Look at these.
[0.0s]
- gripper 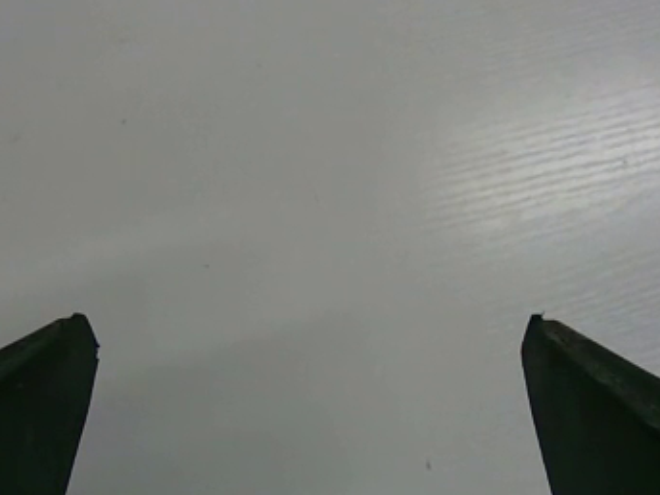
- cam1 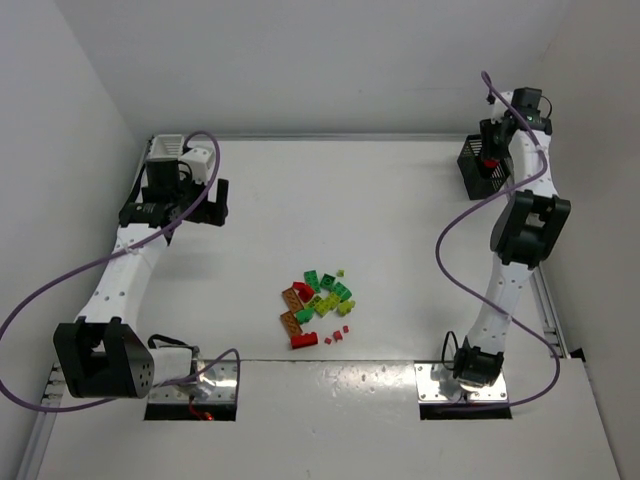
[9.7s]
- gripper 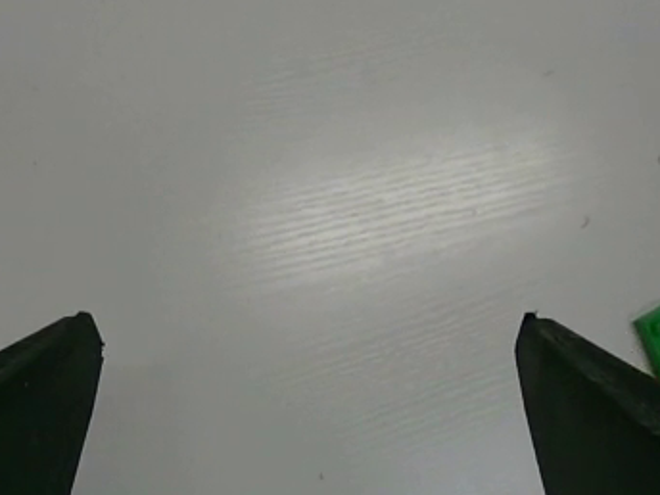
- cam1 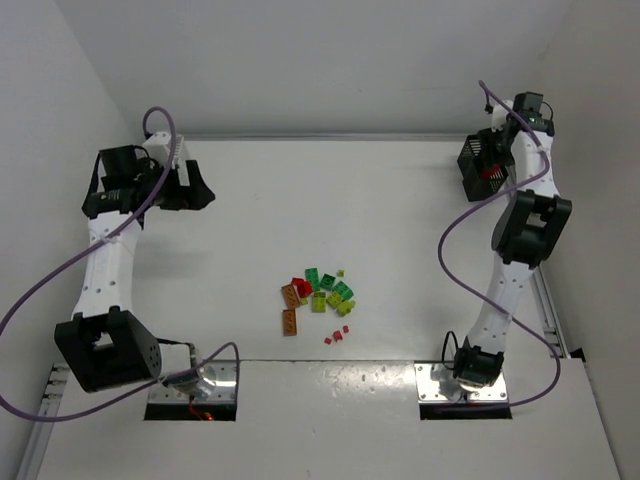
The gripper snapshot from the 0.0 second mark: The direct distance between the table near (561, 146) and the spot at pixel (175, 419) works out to 21.2 cm.
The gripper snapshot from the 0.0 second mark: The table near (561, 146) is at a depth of 33.3 cm.
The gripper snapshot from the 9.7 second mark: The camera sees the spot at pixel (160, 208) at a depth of 36.9 cm.
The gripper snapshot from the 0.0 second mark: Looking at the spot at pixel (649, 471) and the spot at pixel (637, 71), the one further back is the spot at pixel (637, 71).
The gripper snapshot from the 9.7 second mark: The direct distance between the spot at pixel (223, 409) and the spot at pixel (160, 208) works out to 10.4 cm.
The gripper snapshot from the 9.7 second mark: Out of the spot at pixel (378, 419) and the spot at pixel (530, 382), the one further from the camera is the spot at pixel (378, 419).
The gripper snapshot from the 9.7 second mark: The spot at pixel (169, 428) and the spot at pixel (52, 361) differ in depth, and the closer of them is the spot at pixel (52, 361).
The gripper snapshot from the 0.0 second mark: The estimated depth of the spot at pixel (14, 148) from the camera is 34.2 cm.
